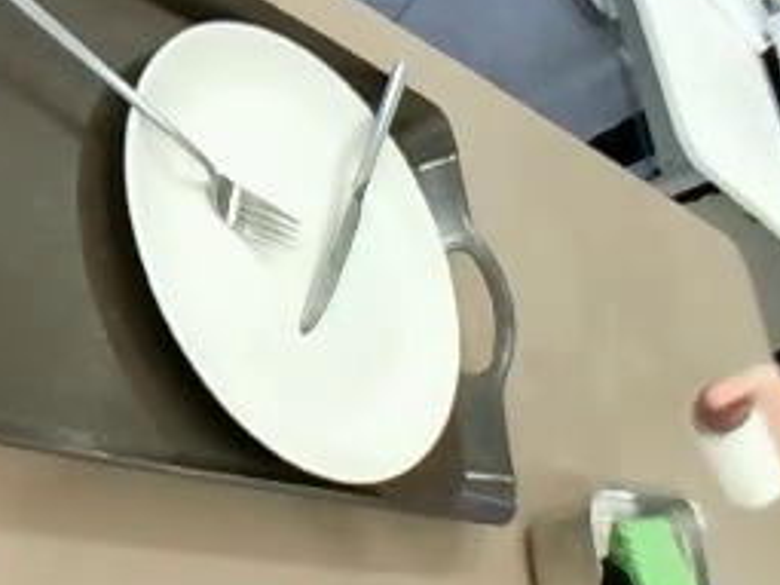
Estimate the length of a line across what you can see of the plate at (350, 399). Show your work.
Real size: about 25.0 cm
Edge pixels: (190, 32), (394, 474)
Size in pixels = sqrt((394 - 190)^2 + (474 - 32)^2) = 487 px
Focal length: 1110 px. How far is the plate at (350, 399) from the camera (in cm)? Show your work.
Distance = focal length * real size / size in pixels = 1110 * 25.0 / 487 = 57.0 cm
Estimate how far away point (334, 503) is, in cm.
55.5
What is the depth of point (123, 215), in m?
0.517
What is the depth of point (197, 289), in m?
0.518
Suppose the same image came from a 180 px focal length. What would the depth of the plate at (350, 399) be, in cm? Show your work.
Distance = focal length * real size / size in pixels = 180 * 25.0 / 487 = 9.2 cm
